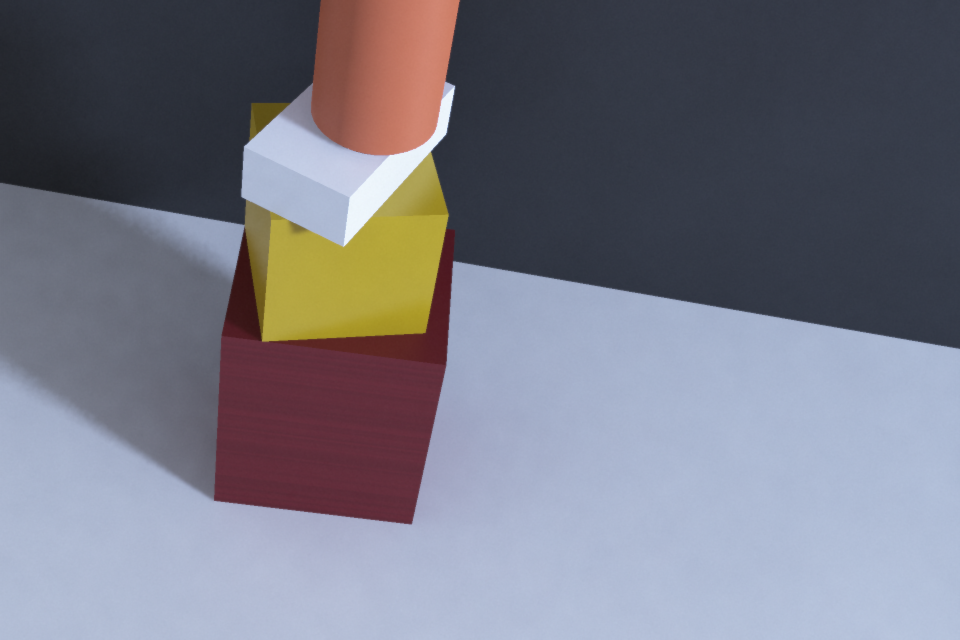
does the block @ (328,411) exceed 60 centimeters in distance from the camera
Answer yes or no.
no
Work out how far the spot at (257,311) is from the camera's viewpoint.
about 44.6 centimeters
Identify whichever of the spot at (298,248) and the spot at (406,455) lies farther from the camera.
the spot at (406,455)
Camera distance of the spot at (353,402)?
about 45.8 centimeters
